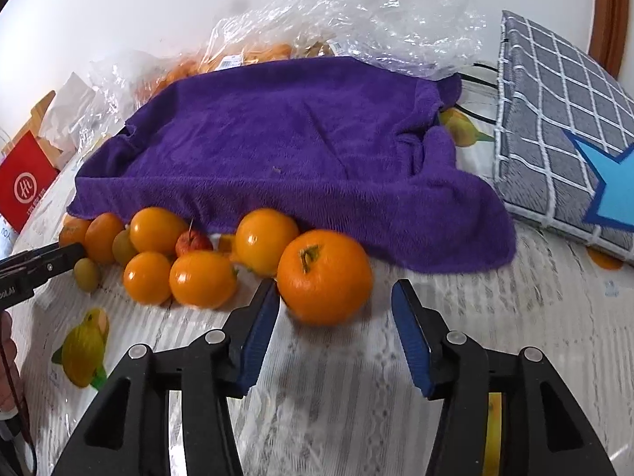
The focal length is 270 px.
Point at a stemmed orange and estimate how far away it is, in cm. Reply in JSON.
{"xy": [325, 275], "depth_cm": 10.4}
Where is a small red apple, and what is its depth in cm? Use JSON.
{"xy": [193, 243], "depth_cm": 13.9}
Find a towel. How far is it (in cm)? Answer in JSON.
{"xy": [285, 154], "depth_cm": 20.2}
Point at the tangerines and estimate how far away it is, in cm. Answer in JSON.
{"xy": [202, 277], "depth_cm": 11.7}
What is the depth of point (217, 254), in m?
0.127
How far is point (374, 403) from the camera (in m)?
0.095
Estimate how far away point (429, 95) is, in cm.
18.6
